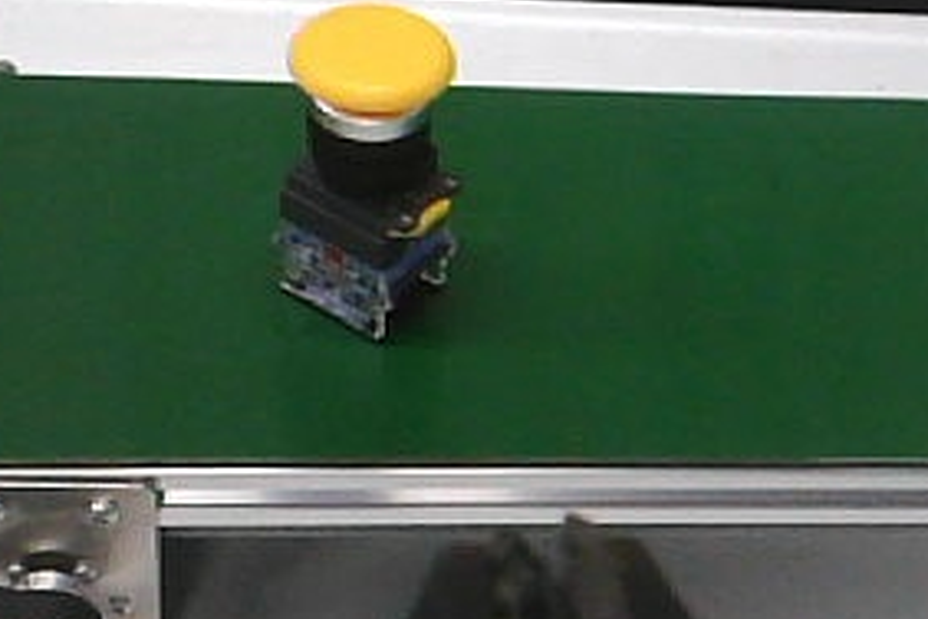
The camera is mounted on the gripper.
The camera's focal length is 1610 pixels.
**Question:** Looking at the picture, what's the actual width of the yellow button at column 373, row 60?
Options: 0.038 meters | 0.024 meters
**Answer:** 0.038 meters

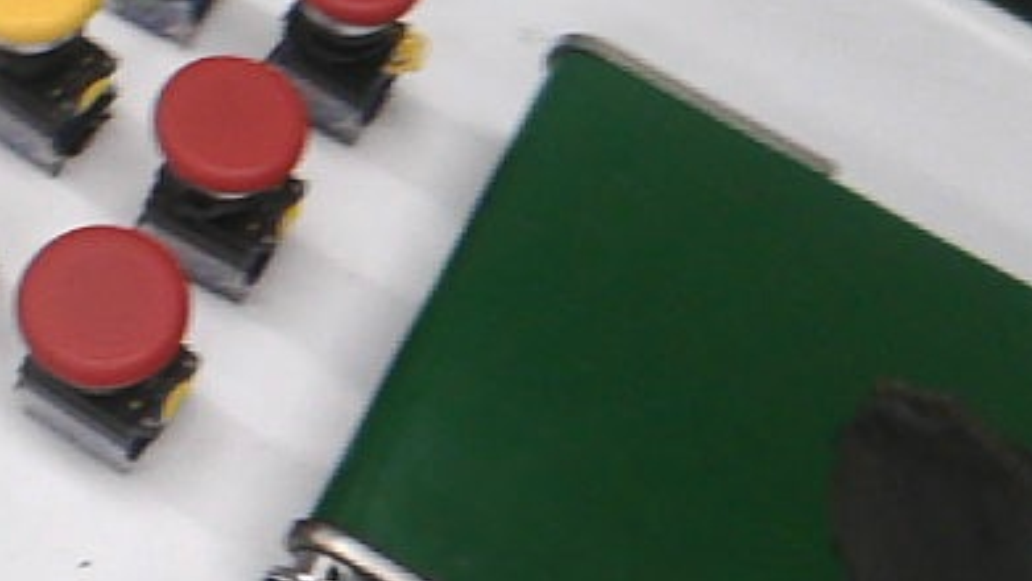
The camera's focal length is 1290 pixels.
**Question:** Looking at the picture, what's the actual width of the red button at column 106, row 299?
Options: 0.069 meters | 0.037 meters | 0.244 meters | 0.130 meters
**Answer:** 0.037 meters

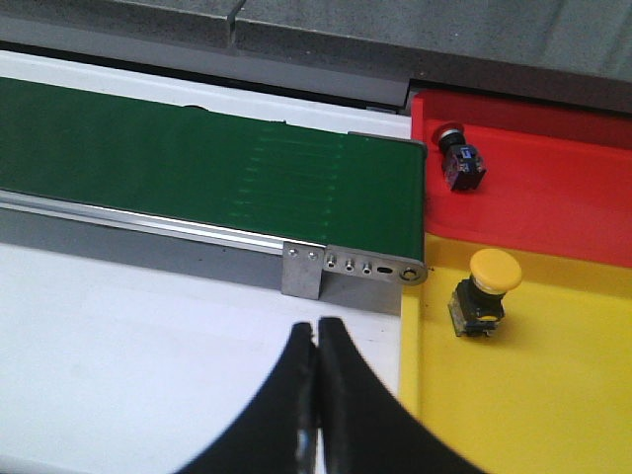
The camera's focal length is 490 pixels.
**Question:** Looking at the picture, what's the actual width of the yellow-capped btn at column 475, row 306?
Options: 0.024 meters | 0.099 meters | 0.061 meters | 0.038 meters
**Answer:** 0.038 meters

